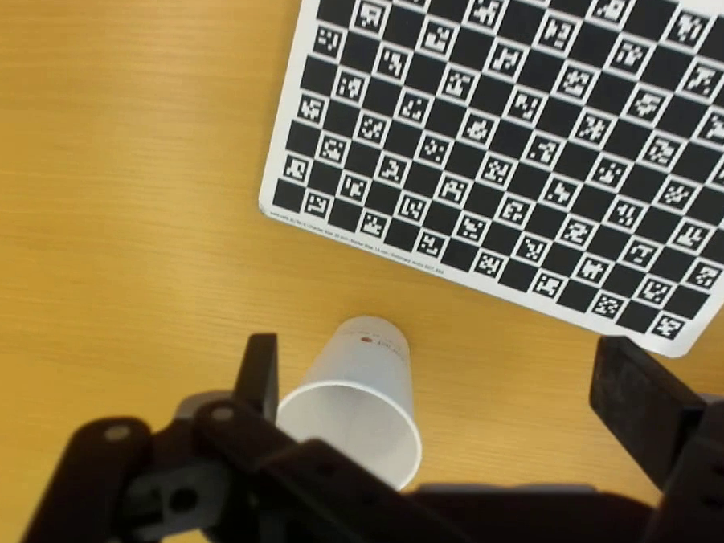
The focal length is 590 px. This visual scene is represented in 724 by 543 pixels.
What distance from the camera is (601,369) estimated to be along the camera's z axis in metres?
0.162

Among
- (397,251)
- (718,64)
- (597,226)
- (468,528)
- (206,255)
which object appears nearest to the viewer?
(468,528)

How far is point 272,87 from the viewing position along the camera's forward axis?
1.242 ft

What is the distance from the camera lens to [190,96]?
0.389m

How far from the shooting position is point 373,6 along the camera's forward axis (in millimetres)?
336

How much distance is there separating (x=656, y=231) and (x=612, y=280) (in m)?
0.039

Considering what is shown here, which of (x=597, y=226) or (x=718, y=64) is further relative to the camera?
(x=597, y=226)

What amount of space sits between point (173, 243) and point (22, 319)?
0.169 meters

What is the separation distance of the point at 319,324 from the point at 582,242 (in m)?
0.191

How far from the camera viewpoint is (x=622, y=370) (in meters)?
0.150

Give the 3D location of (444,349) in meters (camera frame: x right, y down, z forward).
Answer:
(0.060, 0.057, 0.435)

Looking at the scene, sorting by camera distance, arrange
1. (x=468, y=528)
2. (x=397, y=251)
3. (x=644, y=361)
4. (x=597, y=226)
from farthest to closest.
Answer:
(x=397, y=251)
(x=597, y=226)
(x=644, y=361)
(x=468, y=528)

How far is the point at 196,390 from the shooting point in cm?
48.7

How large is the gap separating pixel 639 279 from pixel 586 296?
0.032 m

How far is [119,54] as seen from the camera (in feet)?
1.263

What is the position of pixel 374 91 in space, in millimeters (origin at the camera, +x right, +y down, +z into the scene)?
(7, -109, 358)

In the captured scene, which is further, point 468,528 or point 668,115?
point 668,115

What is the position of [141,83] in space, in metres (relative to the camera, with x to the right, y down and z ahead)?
(-0.149, -0.127, 0.390)

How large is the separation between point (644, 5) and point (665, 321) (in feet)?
0.633

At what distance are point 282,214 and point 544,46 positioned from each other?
191 mm

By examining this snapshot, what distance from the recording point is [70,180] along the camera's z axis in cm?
42.8

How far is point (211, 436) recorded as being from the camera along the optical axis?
4.19 inches

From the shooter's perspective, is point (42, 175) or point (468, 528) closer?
point (468, 528)
